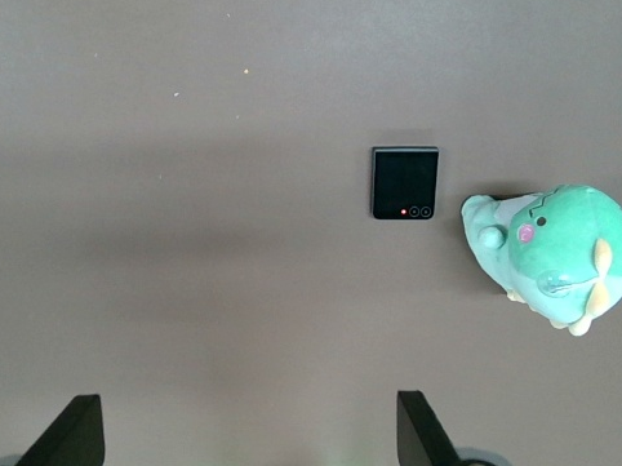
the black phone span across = 7.2 centimetres
